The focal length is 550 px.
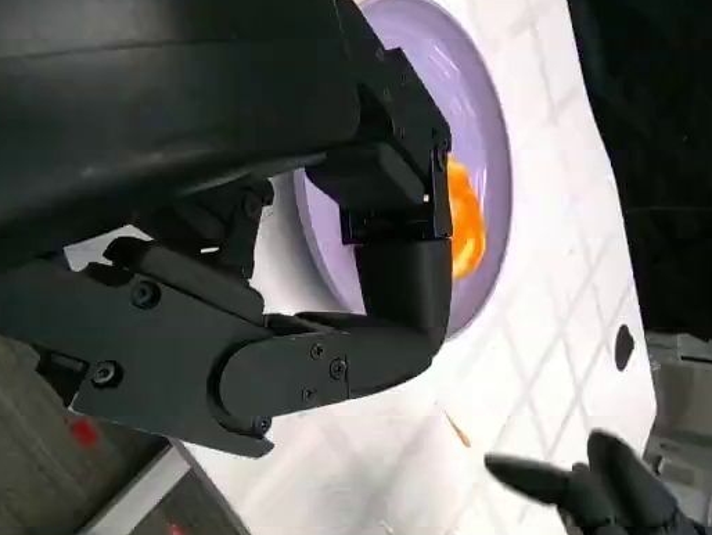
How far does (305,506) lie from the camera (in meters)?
0.30

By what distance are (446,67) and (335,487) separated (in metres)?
0.27

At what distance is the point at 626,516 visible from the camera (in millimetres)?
237

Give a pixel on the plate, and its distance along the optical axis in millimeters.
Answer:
(479, 132), 384 millimeters

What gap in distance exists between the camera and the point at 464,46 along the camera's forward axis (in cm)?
35.3

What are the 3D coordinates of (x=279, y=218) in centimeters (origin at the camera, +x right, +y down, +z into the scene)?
(-3.8, -2.4, 27.4)

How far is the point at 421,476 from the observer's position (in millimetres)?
370

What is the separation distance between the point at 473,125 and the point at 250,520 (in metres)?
0.28

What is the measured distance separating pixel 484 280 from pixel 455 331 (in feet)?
0.15

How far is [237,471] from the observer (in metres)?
0.26

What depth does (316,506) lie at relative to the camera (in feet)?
0.99

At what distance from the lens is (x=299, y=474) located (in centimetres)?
29.3

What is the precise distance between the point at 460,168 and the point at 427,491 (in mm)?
223

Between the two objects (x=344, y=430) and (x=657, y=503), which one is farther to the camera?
(x=344, y=430)

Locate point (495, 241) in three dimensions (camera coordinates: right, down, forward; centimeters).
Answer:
(9.8, -1.8, 38.3)

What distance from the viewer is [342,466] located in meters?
0.32
